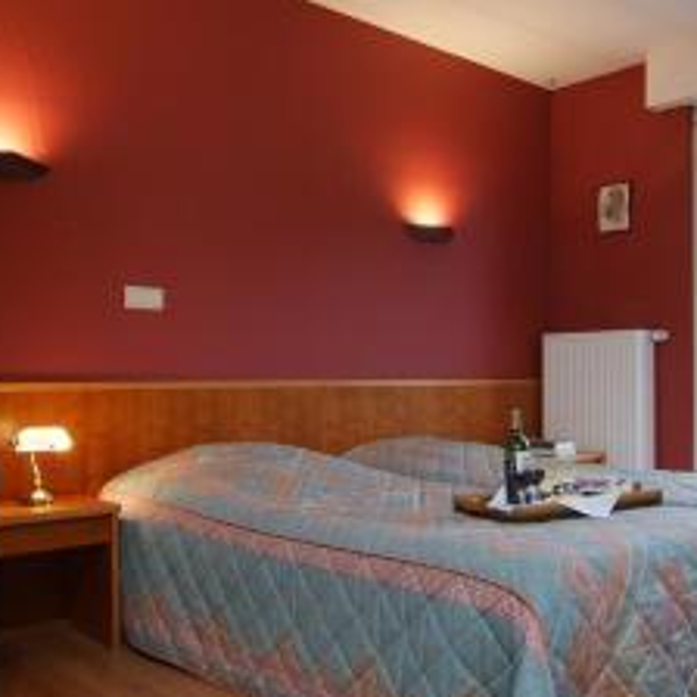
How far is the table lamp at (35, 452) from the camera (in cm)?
279.5
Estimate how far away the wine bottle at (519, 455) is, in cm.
239.5
